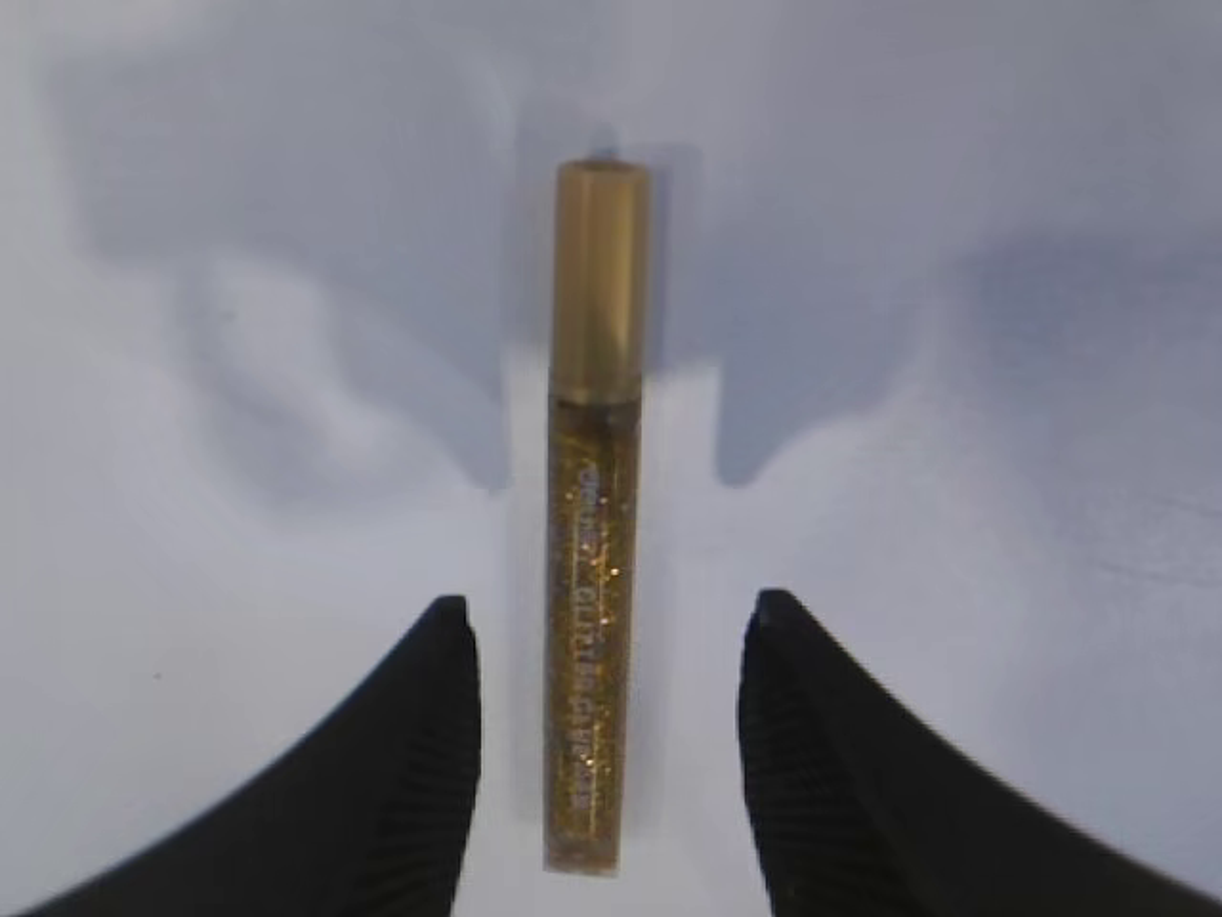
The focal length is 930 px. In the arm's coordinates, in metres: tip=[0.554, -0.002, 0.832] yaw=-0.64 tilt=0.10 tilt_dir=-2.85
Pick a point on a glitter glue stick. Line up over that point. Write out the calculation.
Glitter glue stick: at (594, 518)
Going straight down, the gripper lands at: (612, 513)
Error right in the image ≈ -0.002 m
Error up in the image ≈ -0.002 m
Image right, in the arm's axes = (cos(yaw), sin(yaw)) = (cos(-0.64), sin(-0.64)) = (0.802, -0.597)
Image up, in the arm's axes = (-sin(yaw), cos(yaw)) = (0.597, 0.802)
Move = error right × image right + error up × image up = -0.002 × (0.802, -0.597) + (-0.002) × (0.597, 0.802) = (-0.003, 0.000) m
Goal = tip + move = (0.554, -0.002) + (-0.003, 0.000) = (0.551, -0.002) m
Length of the move = √((-0.003)² + 0.000²) = 0.003 m
Already lined up (within 0.02 m)? 0.003 < 0.02, so yes
